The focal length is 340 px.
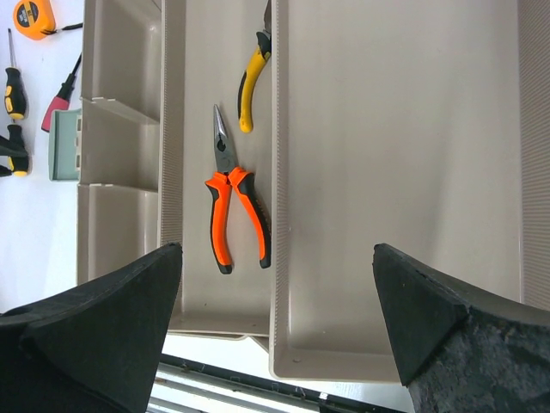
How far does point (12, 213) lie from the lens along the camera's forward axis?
53.7 cm

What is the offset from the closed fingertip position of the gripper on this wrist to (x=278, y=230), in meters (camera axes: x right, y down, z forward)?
(0.001, -0.005, 0.078)

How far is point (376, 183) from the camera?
0.779 feet

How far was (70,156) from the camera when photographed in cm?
40.4

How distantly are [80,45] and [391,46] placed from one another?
502 millimetres

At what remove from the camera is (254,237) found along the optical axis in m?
0.317

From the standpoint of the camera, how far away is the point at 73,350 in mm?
72

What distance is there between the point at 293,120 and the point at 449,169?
0.114 metres

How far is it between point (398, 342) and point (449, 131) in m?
0.167

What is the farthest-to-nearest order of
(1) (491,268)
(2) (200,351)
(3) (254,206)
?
(2) (200,351), (3) (254,206), (1) (491,268)

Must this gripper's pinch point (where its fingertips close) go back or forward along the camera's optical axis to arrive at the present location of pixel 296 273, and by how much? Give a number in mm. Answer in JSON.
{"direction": "forward", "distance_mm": 96}

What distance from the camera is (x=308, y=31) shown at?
0.825 feet

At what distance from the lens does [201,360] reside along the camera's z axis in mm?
465

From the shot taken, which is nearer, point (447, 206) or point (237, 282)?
point (447, 206)

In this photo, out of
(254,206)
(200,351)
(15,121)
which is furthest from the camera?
(15,121)

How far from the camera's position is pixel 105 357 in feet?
0.281

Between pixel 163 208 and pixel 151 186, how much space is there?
0.627ft

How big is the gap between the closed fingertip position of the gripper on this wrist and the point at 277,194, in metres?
0.084

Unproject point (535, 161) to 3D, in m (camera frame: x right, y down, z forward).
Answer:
(0.158, -0.030, 0.204)

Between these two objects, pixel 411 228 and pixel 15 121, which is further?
pixel 15 121

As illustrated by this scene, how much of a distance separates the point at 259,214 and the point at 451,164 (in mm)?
161

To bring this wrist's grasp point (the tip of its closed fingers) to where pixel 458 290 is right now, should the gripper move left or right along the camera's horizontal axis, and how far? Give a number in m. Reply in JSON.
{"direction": "right", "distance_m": 0.049}

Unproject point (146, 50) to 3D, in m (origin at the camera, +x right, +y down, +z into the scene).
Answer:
(-0.188, -0.229, 0.477)

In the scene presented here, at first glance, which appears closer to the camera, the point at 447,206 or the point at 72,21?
the point at 447,206

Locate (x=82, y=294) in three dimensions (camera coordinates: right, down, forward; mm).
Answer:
(-52, 22, 88)

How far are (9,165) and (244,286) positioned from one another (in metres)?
0.465

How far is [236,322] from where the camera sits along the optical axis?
0.313 m
